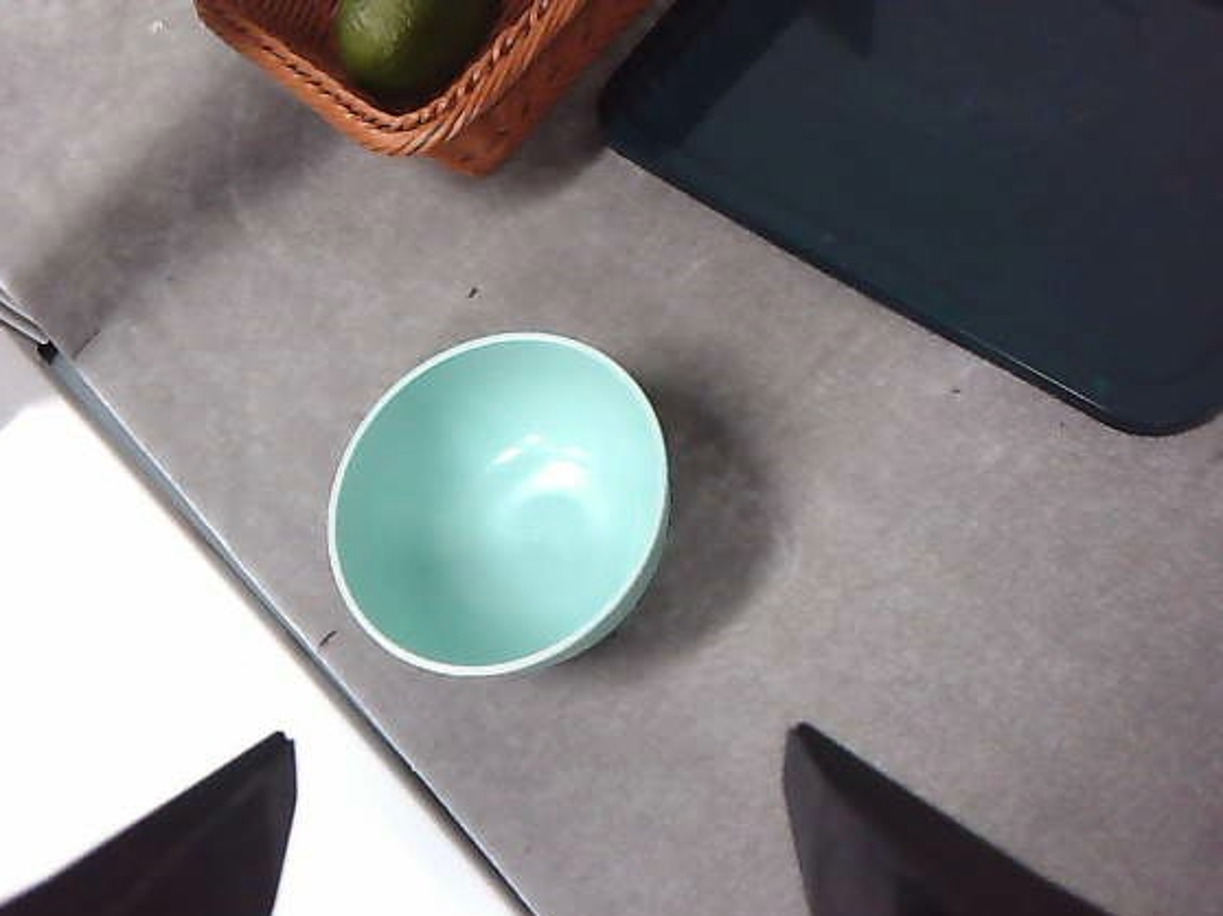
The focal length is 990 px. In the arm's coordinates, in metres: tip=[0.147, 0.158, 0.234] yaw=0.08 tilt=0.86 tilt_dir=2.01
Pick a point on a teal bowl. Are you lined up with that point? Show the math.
Teal bowl: at (500, 500)
Spot straight below the gripper: (796, 883)
Offset right in the picture ≈ -0.095 m
Offset up in the picture ≈ 0.140 m
Picture right, in the arm's axes = (cos(yaw), sin(yaw)) = (cos(0.08), sin(0.08)) = (0.997, 0.080)
Picture up, in the arm's axes = (-sin(yaw), cos(yaw)) = (-0.080, 0.997)
Move = offset right × picture right + offset up × picture up = -0.095 × (0.997, 0.080) + 0.140 × (-0.080, 0.997) = (-0.106, 0.132) m
Target = tip + move = (0.147, 0.158) + (-0.106, 0.132) = (0.041, 0.290) m
Length of the move = √((-0.106)² + 0.132²) = 0.169 m
Lined up (within 0.02 m)? 0.169 ≥ 0.02, so no
